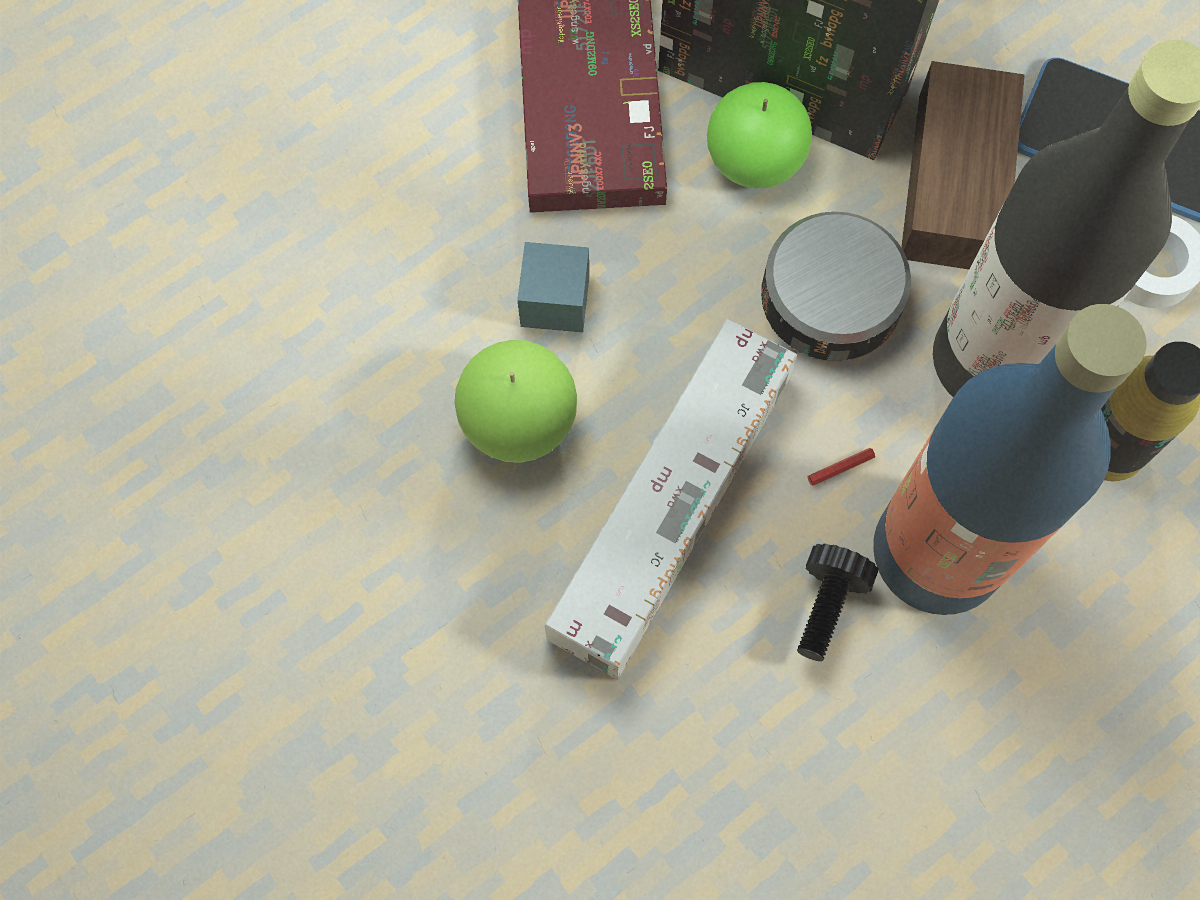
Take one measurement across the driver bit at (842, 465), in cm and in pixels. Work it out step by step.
Physical size ≈ 4.1 cm
Opposite edges: (809, 481), (873, 452)
Size in pixels = √((873 - 809)² + (481 - 452)²) = 70 px
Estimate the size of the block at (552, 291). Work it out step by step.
Physical size ≈ 5.0 cm
Opposite edges: (549, 329), (557, 245)
Size in pixels = √((557 - 549)² + (329 - 245)²) = 84 px
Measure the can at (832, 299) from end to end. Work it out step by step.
Physical size ≈ 8.8 cm
Opposite edges: (818, 358), (854, 214)
Size in pixels = √((854 - 818)² + (358 - 214)²) = 148 px
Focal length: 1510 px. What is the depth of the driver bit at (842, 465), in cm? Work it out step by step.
Depth = focal length × physical size / size in pixels = 1510 × 4.1 / 70 = 88.4 cm
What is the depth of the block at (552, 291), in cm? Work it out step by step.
Depth = focal length × physical size / size in pixels = 1510 × 5.0 / 84 = 89.9 cm
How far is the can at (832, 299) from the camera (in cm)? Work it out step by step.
Depth = focal length × physical size / size in pixels = 1510 × 8.8 / 148 = 89.8 cm
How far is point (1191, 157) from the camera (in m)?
0.933
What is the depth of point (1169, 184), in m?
0.927
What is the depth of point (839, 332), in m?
0.865
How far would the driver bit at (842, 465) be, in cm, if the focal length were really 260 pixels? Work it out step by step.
Depth = focal length × physical size / size in pixels = 260 × 4.1 / 70 = 15.2 cm
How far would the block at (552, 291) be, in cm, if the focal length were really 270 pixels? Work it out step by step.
Depth = focal length × physical size / size in pixels = 270 × 5.0 / 84 = 16.1 cm
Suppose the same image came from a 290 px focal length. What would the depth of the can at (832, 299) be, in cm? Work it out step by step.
Depth = focal length × physical size / size in pixels = 290 × 8.8 / 148 = 17.2 cm
